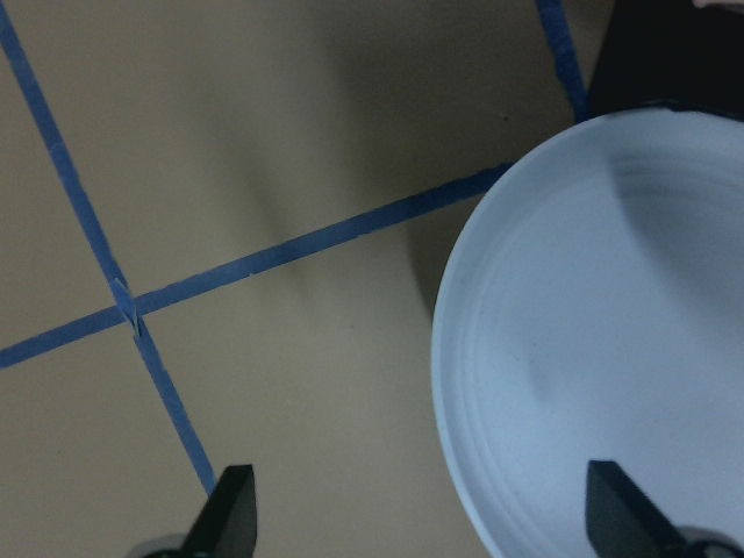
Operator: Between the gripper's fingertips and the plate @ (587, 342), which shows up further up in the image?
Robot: the plate @ (587, 342)
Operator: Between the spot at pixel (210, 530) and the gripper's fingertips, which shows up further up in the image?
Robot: the gripper's fingertips
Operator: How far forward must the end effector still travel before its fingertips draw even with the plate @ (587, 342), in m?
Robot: around 0.072 m
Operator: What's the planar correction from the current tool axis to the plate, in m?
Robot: 0.077 m right / 0.024 m up
